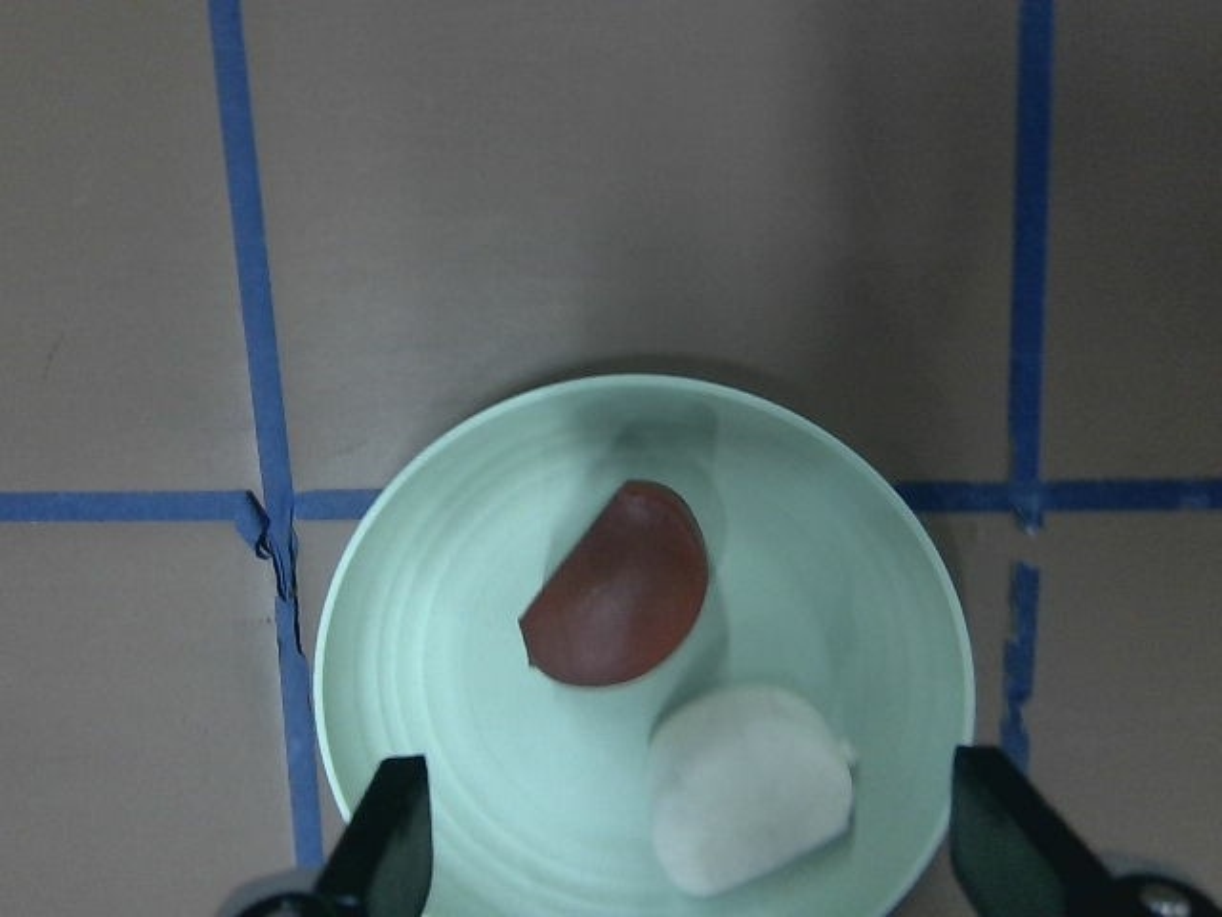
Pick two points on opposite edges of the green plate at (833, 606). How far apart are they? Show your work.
True span ≈ 19.3 cm
Edge pixels: (317, 645), (969, 645)
Span in pixels = 969 − 317 = 652 px
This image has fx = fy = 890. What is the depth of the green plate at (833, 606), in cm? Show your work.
Depth = focal length × true span ÷ span in pixels = 890 × 19.3 ÷ 652 = 26.3 cm
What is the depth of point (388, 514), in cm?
26.2
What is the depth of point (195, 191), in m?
0.274
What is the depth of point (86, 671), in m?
0.302
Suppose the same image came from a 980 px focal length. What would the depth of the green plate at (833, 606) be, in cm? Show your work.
Depth = focal length × true span ÷ span in pixels = 980 × 19.3 ÷ 652 = 29.0 cm
